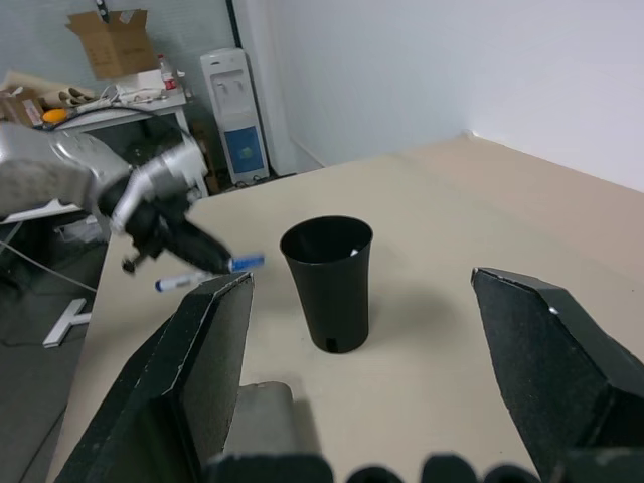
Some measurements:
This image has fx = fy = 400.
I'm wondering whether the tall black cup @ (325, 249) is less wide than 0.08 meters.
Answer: yes
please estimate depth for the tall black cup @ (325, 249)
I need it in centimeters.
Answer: 37.5
